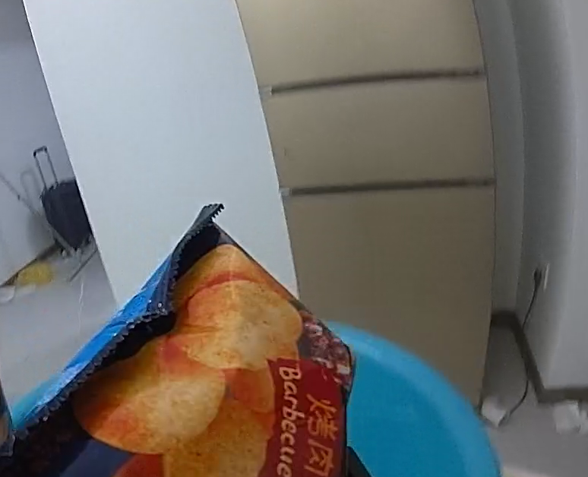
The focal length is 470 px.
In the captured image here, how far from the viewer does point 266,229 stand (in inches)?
68.84

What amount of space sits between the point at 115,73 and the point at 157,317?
1.726 meters

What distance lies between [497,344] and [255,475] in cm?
172.6

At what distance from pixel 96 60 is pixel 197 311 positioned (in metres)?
1.766

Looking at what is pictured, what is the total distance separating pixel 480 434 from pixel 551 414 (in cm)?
128.2

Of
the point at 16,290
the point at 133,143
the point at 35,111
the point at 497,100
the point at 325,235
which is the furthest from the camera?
the point at 35,111

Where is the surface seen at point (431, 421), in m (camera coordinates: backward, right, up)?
(-0.260, 0.087, -0.104)

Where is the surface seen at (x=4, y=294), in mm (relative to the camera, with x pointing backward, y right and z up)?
(-2590, -1860, -310)

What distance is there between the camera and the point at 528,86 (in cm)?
130.4

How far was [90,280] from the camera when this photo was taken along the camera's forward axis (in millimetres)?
2613

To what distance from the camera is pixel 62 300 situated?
2.412m

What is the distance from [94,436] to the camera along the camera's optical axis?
68mm

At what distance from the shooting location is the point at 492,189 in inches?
40.13

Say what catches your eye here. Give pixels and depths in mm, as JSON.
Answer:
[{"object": "blue basin", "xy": [426, 430], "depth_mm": 261}, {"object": "barbecue chip bag", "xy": [183, 468], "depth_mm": 69}]

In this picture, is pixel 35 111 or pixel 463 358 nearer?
pixel 463 358

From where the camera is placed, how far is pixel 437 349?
1208 mm

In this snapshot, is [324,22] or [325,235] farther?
[325,235]

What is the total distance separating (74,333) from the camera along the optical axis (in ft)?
6.724
